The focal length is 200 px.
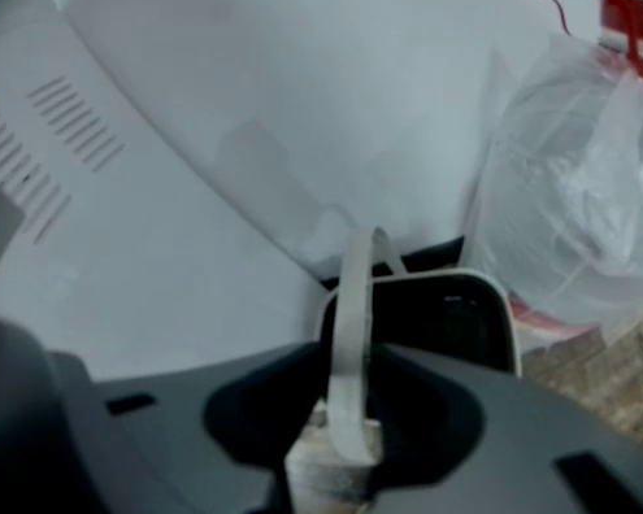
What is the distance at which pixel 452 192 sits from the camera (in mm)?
255

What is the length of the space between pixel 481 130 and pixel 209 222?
14.32 inches

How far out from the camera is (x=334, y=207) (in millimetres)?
292

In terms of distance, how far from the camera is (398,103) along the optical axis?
16.6cm

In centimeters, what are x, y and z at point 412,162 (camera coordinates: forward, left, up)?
(22.4, -11.7, 12.4)

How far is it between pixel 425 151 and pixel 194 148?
0.292 m

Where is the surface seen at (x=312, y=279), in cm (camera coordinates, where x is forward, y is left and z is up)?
(41.9, 2.0, -4.9)

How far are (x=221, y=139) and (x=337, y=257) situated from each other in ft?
0.926

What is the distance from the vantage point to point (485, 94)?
0.443ft

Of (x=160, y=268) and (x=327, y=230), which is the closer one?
(x=160, y=268)

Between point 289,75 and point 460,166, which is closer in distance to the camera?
point 289,75

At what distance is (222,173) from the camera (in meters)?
0.238

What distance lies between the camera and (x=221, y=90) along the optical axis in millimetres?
158

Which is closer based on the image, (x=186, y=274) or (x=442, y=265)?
(x=186, y=274)

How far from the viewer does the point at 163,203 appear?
0.179 metres

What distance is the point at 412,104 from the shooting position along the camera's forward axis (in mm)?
165

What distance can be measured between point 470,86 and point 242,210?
337mm

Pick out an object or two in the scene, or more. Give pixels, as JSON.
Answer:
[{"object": "handle", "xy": [352, 338]}]
